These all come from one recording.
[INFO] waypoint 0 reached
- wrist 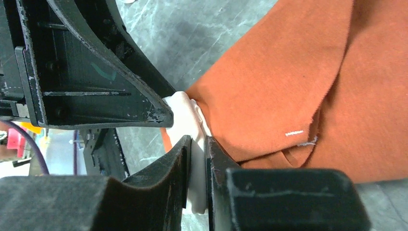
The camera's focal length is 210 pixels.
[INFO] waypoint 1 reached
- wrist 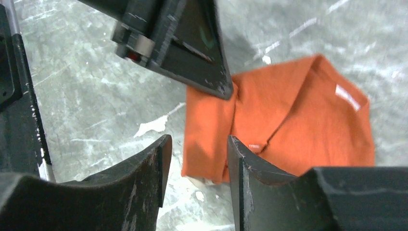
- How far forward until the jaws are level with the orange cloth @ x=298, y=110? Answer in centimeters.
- Roughly 3.4 cm
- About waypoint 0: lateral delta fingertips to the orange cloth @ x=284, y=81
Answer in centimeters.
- 4.6 cm right
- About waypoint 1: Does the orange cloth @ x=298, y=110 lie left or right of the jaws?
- Right
